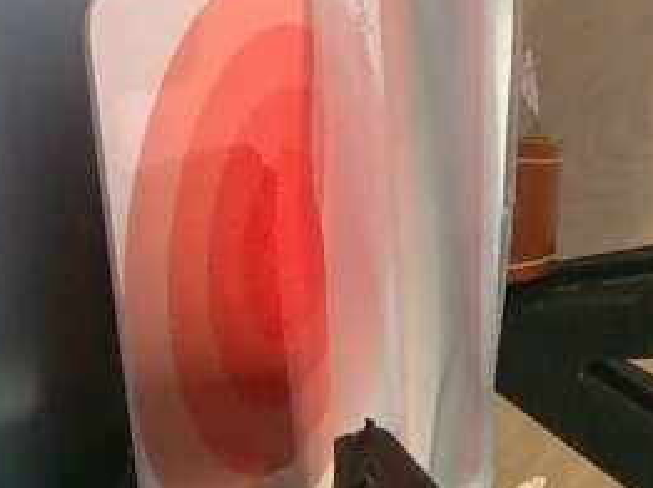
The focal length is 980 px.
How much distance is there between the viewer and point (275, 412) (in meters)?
0.098

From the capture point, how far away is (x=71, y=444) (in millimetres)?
95

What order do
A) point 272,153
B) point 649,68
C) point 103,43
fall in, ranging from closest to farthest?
point 103,43, point 272,153, point 649,68

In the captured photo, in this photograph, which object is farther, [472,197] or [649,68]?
[649,68]

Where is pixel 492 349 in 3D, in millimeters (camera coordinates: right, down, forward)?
(23, 15, 144)

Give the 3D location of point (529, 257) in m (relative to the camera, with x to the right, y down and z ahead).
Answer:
(0.031, 0.002, 0.156)

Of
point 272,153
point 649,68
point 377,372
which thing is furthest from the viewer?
point 649,68

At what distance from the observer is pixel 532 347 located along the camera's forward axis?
0.503ft

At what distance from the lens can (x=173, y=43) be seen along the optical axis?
0.082 metres

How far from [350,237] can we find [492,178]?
38 mm

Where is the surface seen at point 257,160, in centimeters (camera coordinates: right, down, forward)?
(-0.7, -0.8, 9.3)

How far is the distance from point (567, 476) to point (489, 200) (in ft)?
0.315

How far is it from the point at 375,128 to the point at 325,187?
0.014 m

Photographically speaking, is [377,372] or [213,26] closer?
[213,26]

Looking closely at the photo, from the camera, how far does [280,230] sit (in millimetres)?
97

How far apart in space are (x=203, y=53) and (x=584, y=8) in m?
0.132

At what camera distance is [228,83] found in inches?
3.48

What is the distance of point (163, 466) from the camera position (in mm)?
85

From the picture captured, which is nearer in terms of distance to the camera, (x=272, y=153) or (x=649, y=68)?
(x=272, y=153)

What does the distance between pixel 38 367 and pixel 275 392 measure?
23mm

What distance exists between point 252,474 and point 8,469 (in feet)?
0.074

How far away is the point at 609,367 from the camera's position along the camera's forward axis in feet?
0.513

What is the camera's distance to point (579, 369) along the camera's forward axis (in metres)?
0.152
